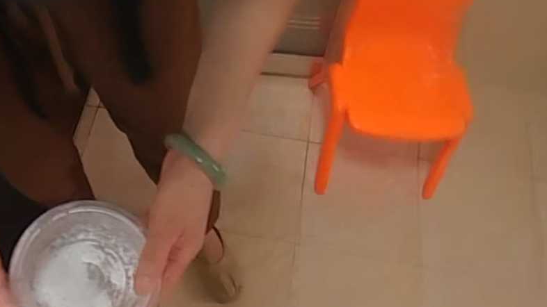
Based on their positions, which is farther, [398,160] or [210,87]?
[398,160]

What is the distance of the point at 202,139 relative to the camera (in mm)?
411

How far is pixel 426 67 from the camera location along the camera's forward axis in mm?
1158

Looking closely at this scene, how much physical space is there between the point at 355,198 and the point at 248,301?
1.325ft

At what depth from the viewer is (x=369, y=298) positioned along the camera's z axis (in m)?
1.203

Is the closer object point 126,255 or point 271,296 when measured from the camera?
point 126,255

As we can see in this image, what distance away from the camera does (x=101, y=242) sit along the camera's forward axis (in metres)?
0.439

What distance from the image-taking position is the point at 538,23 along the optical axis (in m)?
1.341

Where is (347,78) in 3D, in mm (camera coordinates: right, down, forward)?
(164, -171, 1178)

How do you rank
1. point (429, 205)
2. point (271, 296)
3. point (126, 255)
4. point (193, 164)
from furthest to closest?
point (429, 205) → point (271, 296) → point (126, 255) → point (193, 164)

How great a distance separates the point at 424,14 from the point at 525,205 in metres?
0.601

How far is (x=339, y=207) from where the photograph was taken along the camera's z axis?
1.324 metres

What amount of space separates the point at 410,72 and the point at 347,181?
343 millimetres

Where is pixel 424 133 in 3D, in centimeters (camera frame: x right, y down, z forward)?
(32.7, -4.3, 115.0)

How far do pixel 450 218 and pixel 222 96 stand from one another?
1049mm

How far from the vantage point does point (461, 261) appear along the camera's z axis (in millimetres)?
1284

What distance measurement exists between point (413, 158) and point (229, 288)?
615 mm

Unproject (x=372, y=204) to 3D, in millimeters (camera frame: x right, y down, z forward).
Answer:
(254, 137, 1333)

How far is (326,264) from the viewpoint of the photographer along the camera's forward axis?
4.067 ft

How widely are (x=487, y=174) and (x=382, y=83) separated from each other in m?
0.439

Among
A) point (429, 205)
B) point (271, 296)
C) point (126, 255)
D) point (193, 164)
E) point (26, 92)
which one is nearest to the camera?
point (193, 164)

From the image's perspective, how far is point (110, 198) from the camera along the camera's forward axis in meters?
1.323
